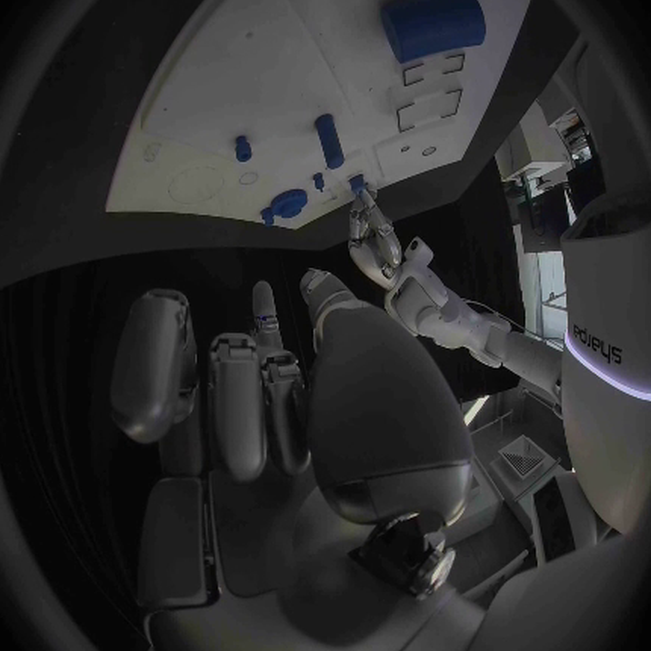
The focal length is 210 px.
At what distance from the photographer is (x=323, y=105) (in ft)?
0.418

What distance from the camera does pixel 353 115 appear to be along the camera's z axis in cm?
16.2

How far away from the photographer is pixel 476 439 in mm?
1850

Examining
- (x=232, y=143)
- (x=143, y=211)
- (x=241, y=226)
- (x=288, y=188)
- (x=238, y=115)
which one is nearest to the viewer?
(x=238, y=115)

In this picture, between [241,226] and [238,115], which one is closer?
[238,115]

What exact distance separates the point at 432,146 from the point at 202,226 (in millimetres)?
368

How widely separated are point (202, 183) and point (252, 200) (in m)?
0.093

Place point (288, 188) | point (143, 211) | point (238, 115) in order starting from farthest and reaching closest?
point (288, 188), point (143, 211), point (238, 115)

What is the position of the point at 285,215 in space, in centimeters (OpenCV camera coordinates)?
(-6.5, -14.6, 31.5)

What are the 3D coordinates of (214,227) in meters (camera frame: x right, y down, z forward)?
(-0.190, -0.135, 0.302)

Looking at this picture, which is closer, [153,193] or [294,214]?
[153,193]

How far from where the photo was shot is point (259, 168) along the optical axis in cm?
18.3

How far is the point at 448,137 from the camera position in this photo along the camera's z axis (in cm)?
21.3

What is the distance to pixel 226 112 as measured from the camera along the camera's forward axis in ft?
0.329

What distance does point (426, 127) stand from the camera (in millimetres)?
190

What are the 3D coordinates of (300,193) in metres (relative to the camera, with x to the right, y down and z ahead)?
(-0.037, -0.163, 0.286)

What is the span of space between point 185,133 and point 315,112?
0.103 m

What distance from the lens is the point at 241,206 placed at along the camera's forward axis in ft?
0.883

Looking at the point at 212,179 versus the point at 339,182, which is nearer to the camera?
the point at 212,179

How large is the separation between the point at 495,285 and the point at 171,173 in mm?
1494

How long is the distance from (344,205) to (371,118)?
0.261 meters

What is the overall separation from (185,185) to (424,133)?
291 mm

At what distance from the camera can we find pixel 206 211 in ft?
0.777
